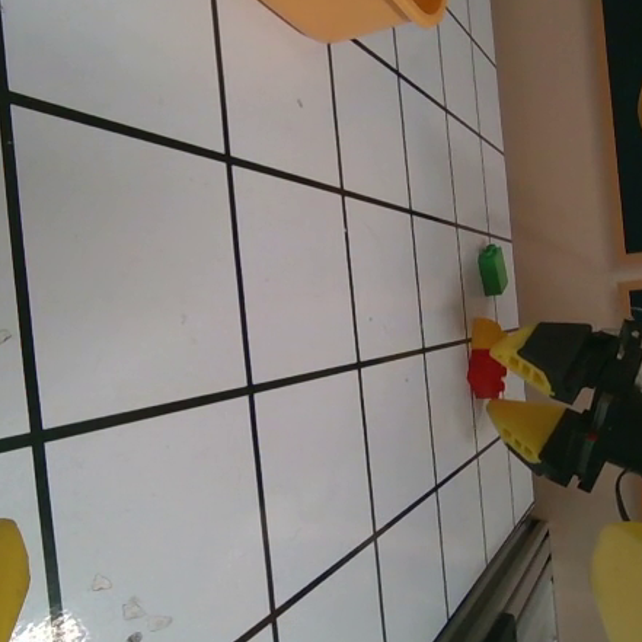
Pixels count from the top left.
vertical gripper-frame offset to the metal rail at 478,628? A rough figure will do.
In the gripper's frame, the metal rail at 478,628 sits relative to its pointing line, up or down, at 13 inches down.
Looking at the image, does the metal rail at 478,628 sit to the right of the end effector? Yes or no?
Yes.
Quick check: fingertips to the red lego at 484,373, along the approach axis, how far? A rough figure will do.
Along the gripper's pointing direction, the red lego at 484,373 lies ahead of the fingertips by 14 inches.
Which way, and how far, should the hand shift sideways to be centered on the red lego at 484,373? A rough figure will do.
Laterally, the red lego at 484,373 lies away from the gripper tips by 6 inches to the right.
how far in front of the tool tip is the metal rail at 478,628, along the approach
A rough figure will do.
Along where the gripper points, the separation between its tips and the metal rail at 478,628 is 9 inches.
